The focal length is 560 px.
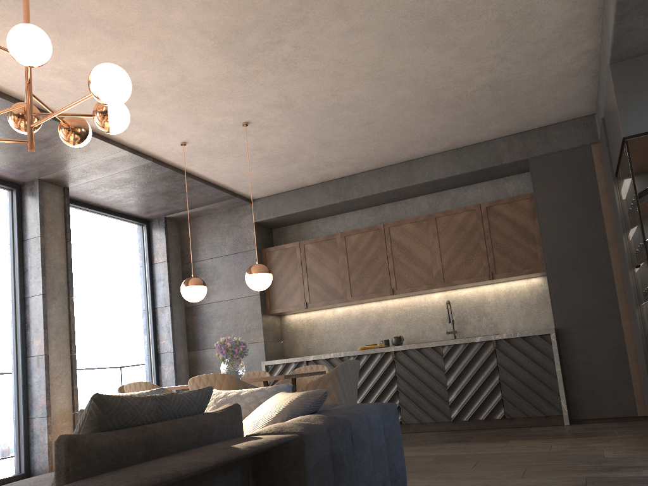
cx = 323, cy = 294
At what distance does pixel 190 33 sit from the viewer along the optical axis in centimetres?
368

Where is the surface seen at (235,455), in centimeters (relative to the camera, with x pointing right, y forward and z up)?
(-25, 159, -46)

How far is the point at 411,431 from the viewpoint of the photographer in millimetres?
6102

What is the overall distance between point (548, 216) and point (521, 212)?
0.34 m

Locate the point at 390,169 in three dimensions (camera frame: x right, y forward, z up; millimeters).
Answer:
(772, 6524, 1459)

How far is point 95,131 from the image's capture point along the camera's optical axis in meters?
4.93

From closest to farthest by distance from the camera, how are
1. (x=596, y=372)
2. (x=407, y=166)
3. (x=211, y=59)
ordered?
(x=211, y=59), (x=596, y=372), (x=407, y=166)

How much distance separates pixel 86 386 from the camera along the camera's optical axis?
6252 mm

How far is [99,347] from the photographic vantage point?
651 centimetres

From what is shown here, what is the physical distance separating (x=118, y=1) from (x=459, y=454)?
13.0ft

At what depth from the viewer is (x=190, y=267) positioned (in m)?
7.61

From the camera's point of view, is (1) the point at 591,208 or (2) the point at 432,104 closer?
(2) the point at 432,104

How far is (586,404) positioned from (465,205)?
2577 millimetres

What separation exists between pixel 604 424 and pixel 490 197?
2.75 metres

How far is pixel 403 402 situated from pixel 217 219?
3455mm

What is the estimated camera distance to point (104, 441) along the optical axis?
1.47 m

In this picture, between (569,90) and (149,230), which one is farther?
(149,230)

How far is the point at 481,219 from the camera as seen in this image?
6.17 metres

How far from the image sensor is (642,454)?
377 centimetres

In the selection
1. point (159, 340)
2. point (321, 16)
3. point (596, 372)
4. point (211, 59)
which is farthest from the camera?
point (159, 340)

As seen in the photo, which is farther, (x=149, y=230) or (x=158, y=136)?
(x=149, y=230)

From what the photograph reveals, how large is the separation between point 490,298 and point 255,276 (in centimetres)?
300

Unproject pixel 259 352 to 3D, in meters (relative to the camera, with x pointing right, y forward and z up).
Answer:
(-0.82, 7.06, -0.74)
